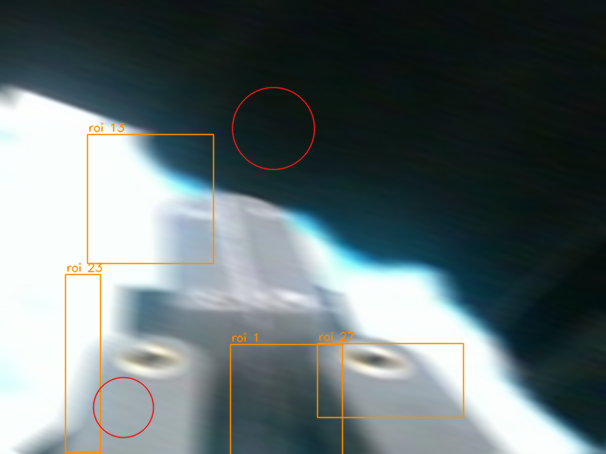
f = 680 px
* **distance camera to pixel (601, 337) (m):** 1.556
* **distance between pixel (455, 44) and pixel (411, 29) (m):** 0.081
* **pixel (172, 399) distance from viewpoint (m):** 0.067
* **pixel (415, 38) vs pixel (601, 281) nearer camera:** pixel (415, 38)
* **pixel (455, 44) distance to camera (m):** 1.130
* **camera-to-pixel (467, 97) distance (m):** 1.205
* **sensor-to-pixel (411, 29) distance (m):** 1.095
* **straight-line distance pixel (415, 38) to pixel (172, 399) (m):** 1.101
